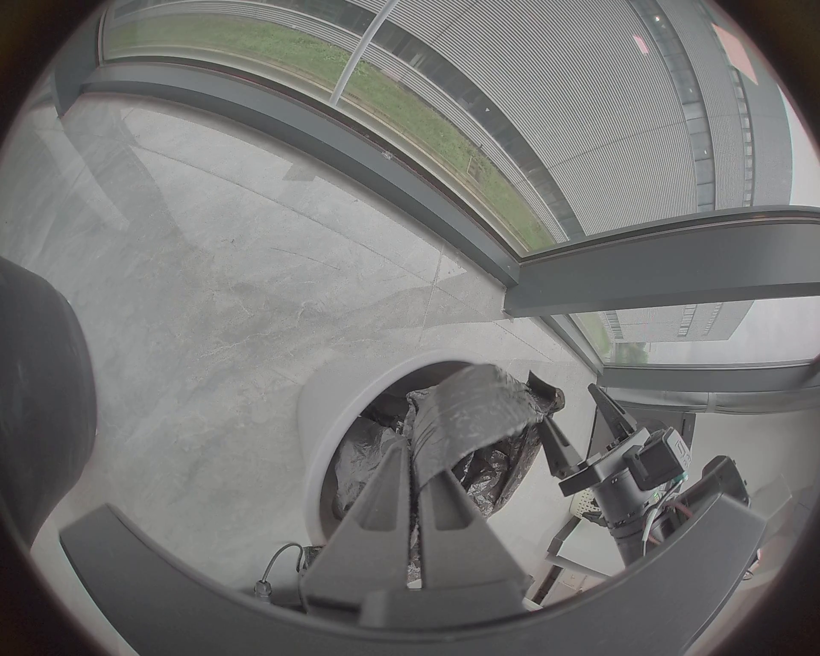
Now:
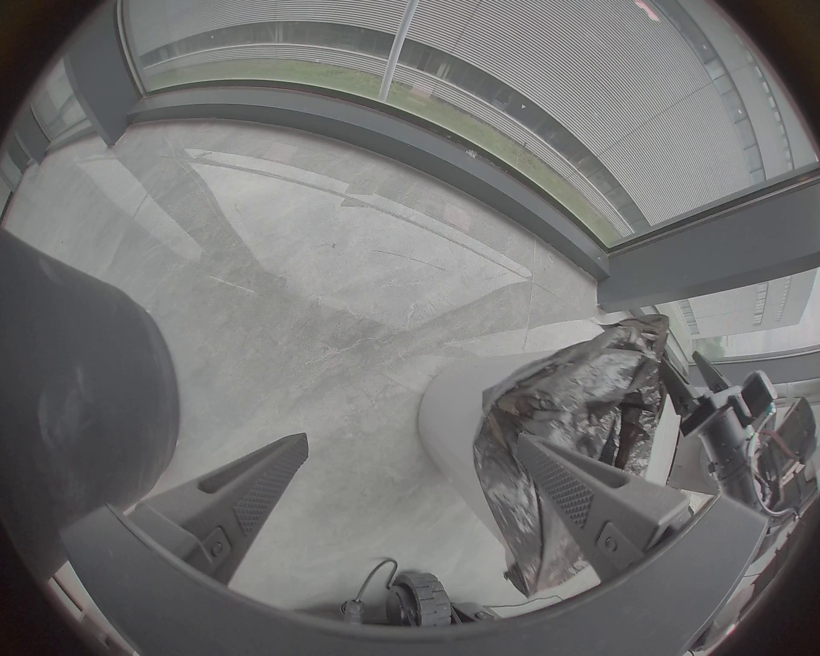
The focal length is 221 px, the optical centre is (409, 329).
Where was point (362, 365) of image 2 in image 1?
[252, 359]
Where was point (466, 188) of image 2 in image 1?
[377, 189]
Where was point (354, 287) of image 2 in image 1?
[247, 283]
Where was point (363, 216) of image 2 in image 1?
[265, 212]
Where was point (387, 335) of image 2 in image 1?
[277, 332]
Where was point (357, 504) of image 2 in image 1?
[255, 490]
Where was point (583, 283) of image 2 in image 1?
[490, 288]
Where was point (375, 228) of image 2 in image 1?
[275, 225]
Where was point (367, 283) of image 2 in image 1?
[260, 280]
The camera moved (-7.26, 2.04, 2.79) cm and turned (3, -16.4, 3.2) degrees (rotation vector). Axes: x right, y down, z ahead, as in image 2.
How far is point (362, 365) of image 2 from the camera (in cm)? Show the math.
Same point in image 1: (252, 359)
Lens distortion: too large to triangulate
Depth ≈ 30.2 cm
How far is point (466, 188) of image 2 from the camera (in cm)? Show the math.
Same point in image 1: (377, 189)
Lens distortion: too large to triangulate
Depth ≈ 37.3 cm
